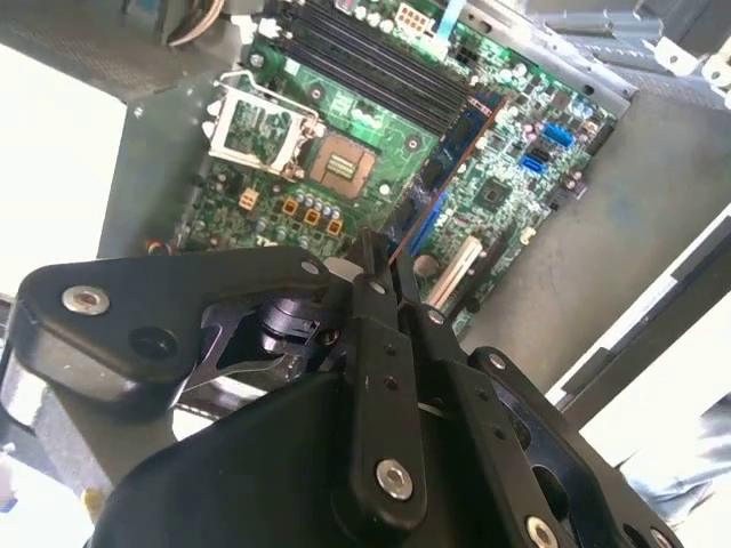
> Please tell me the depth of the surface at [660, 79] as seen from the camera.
Along the camera's viewing axis, the surface at [660, 79] is 233 millimeters out.
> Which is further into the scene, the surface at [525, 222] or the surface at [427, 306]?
Measured from the camera, the farther of the surface at [525, 222] and the surface at [427, 306] is the surface at [525, 222].
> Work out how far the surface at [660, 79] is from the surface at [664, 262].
The surface at [660, 79] and the surface at [664, 262] sit about 96 millimeters from each other.
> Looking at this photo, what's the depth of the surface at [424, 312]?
The surface at [424, 312] is at a depth of 126 millimeters.
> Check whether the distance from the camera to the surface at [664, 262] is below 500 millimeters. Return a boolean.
true
